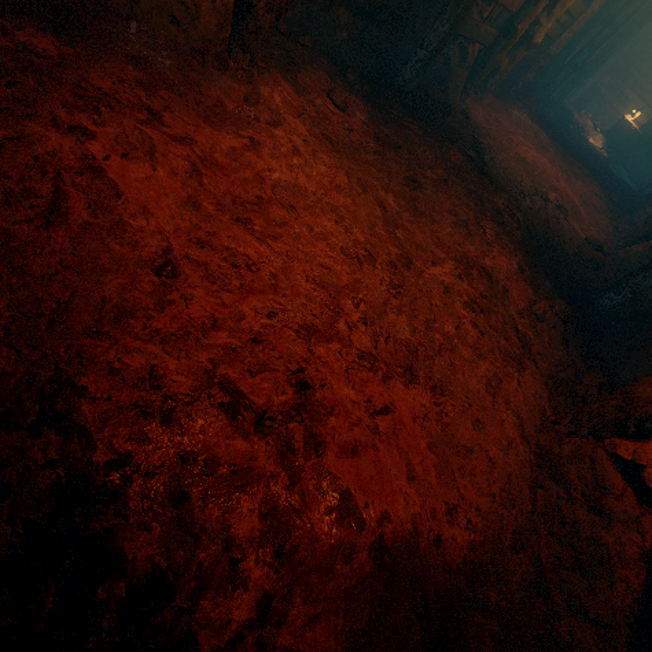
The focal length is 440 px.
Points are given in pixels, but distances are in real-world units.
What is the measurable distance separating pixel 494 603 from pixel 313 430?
4.54 ft

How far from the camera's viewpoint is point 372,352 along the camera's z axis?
2932 mm

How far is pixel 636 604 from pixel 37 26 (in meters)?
4.92

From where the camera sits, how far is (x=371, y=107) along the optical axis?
5.43m

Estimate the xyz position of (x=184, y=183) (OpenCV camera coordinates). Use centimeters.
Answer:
(-90, -90, 278)

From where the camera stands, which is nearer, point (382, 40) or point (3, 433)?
point (3, 433)

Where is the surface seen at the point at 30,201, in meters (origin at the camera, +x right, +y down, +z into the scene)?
(-1.37, -0.58, 1.96)

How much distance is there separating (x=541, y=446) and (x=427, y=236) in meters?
2.14

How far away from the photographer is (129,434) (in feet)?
5.48

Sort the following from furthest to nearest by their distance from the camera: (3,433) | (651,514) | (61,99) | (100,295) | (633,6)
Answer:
1. (633,6)
2. (651,514)
3. (61,99)
4. (100,295)
5. (3,433)

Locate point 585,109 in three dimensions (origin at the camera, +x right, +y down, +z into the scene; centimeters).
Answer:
(1152, -963, 2151)

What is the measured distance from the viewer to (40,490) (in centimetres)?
141

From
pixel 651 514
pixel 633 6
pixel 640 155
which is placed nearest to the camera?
pixel 651 514

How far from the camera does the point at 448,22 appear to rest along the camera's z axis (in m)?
6.25

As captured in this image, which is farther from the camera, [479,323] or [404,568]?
[479,323]

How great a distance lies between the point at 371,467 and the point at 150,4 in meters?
3.59

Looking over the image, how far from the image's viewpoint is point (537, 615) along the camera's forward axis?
8.27 feet

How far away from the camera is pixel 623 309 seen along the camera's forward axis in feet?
23.5

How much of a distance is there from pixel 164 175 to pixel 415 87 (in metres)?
5.91

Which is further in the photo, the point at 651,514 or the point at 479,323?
the point at 479,323

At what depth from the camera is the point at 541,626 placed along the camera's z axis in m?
2.49

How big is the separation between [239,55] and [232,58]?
62 millimetres

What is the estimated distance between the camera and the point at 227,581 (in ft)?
5.07
